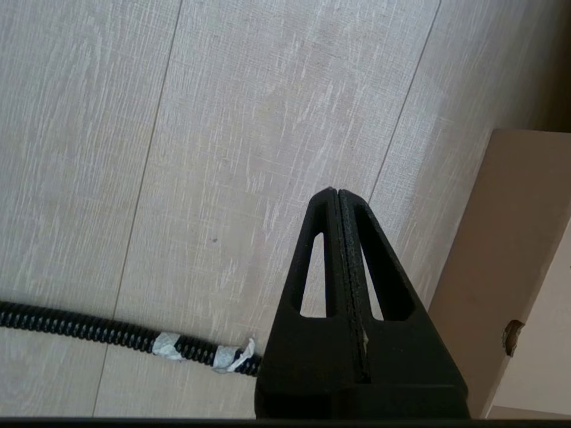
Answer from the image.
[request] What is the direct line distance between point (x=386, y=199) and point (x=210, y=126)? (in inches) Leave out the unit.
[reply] 6.8
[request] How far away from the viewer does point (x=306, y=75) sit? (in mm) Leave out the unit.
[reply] 326
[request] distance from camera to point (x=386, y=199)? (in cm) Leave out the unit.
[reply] 35.9
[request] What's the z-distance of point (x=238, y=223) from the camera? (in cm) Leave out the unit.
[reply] 35.4
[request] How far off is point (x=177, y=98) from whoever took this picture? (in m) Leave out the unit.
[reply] 0.324
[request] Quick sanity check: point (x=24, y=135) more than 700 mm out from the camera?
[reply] no
